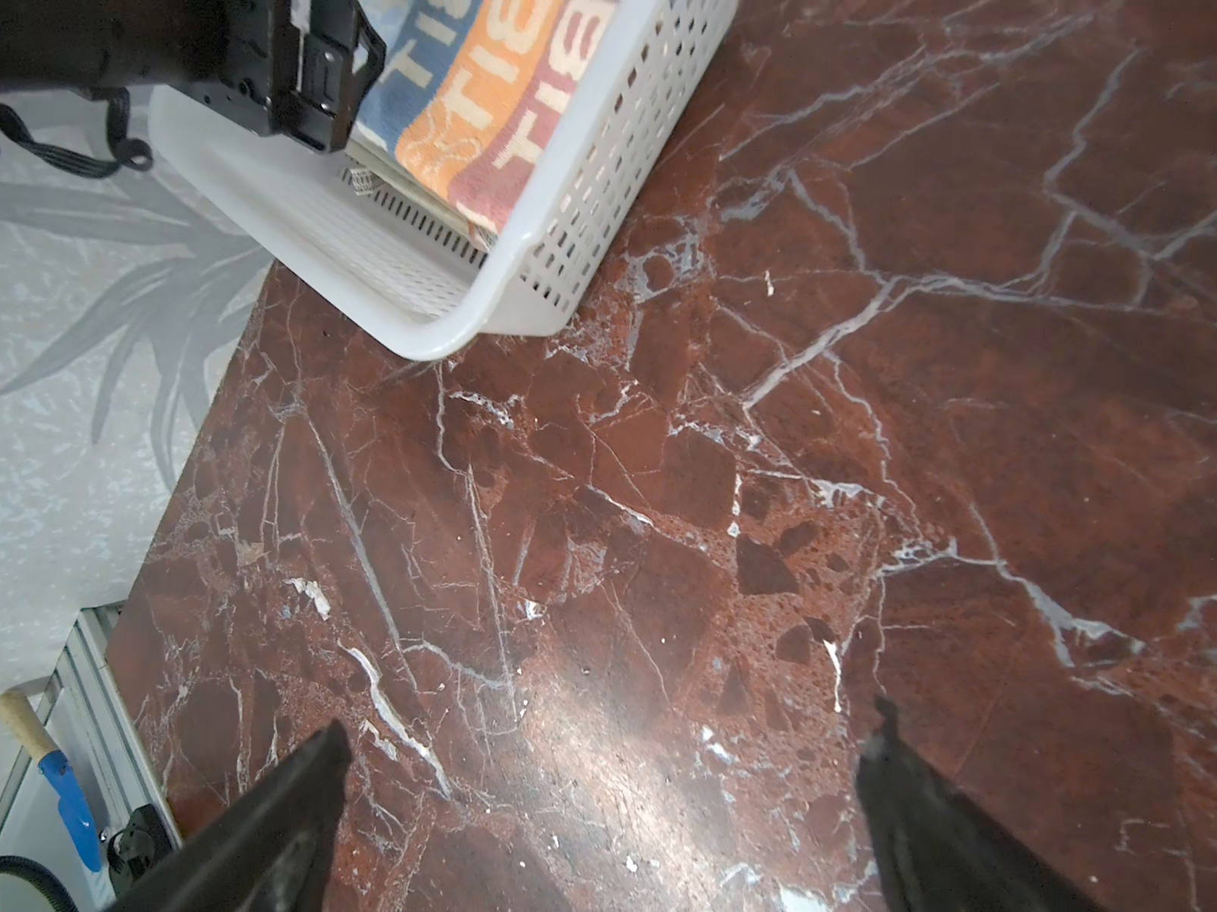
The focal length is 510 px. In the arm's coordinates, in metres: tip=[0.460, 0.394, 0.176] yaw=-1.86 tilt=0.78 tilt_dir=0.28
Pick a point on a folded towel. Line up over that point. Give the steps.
Folded towel: at (464, 103)
Spot straight below the gripper: (754, 632)
Gap right in the image ~ -0.140 m
Gap up in the image ~ 0.275 m
Image right, in the arm's axes = (cos(yaw), sin(yaw)) = (cos(-1.86), sin(-1.86)) = (-0.285, -0.958)
Image up, in the arm's axes = (-sin(yaw), cos(yaw)) = (0.958, -0.285)
Move = gap right * image right + gap up * image up = -0.140 * (-0.285, -0.958) + 0.275 * (0.958, -0.285) = (0.303, 0.056) m
Target = tip + move = (0.460, 0.394) + (0.303, 0.056) = (0.763, 0.450) m
Length of the move = sqrt(0.303**2 + 0.056**2) = 0.308 m
Lined up before the move (within 0.02 m)? 0.308 >= 0.02, so no
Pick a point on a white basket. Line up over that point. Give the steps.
White basket: at (516, 316)
Spot straight below the gripper: (754, 632)
Gap right in the image ~ -0.089 m
Gap up in the image ~ 0.135 m
Image right, in the arm's axes = (cos(yaw), sin(yaw)) = (cos(-1.86), sin(-1.86)) = (-0.285, -0.958)
Image up, in the arm's axes = (-sin(yaw), cos(yaw)) = (0.958, -0.285)
Move = gap right * image right + gap up * image up = -0.089 * (-0.285, -0.958) + 0.135 * (0.958, -0.285) = (0.155, 0.047) m
Target = tip + move = (0.460, 0.394) + (0.155, 0.047) = (0.615, 0.441) m
Length of the move = sqrt(0.155**2 + 0.047**2) = 0.162 m
Lined up before the move (within 0.02 m)? 0.162 >= 0.02, so no
